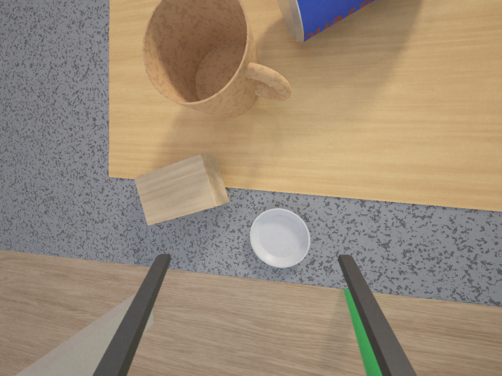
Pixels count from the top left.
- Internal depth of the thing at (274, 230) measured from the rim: 7 mm
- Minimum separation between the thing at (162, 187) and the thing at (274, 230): 34 mm
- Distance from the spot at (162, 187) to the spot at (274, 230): 119 mm
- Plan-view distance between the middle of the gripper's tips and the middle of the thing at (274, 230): 23 mm
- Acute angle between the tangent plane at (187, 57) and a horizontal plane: 84°
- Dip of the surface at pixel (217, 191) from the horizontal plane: 90°
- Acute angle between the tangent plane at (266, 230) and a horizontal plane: 0°
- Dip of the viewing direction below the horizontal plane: 74°
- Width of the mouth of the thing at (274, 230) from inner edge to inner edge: 56 mm
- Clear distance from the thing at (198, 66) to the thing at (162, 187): 36 mm
